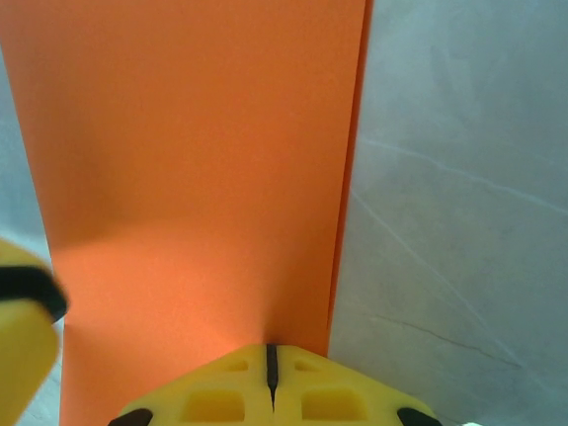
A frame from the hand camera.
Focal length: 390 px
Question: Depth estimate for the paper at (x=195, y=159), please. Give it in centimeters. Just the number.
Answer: 8.1

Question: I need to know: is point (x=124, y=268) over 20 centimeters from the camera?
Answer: nope

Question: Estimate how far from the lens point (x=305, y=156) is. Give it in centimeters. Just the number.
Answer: 6.8

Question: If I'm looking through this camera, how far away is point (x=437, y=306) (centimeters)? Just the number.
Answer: 6.7

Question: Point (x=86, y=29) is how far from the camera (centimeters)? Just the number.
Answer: 8.3

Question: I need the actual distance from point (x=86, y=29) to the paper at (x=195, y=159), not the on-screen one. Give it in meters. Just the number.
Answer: 0.038

